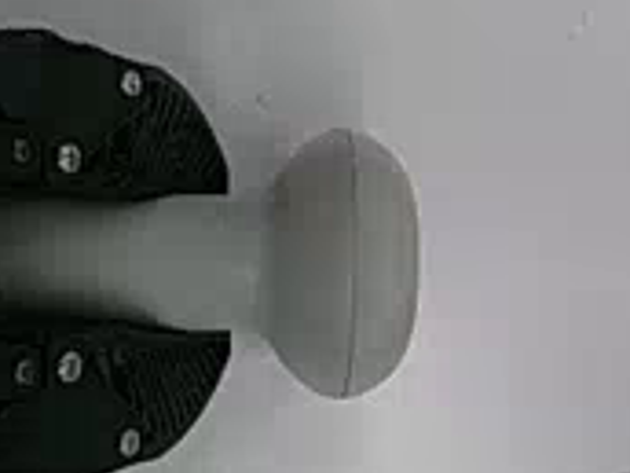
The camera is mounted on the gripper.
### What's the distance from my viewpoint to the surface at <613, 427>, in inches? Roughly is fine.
14 inches

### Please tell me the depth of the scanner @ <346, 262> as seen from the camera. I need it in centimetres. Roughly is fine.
18 centimetres

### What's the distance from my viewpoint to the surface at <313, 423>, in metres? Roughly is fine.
0.27 metres

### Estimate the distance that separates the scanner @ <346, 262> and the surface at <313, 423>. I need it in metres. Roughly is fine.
0.11 metres

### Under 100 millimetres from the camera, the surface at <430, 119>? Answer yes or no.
No

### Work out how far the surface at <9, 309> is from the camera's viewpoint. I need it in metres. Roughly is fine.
0.21 metres

